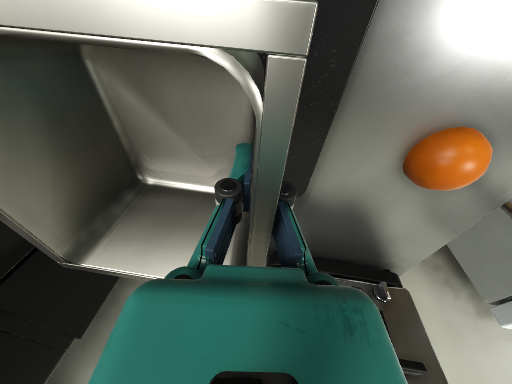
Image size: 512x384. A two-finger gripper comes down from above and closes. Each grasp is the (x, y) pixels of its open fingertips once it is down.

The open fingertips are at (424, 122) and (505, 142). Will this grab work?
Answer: No

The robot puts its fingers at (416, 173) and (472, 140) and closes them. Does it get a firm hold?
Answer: No

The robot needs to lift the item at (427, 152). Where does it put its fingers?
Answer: [[400, 183], [496, 126]]

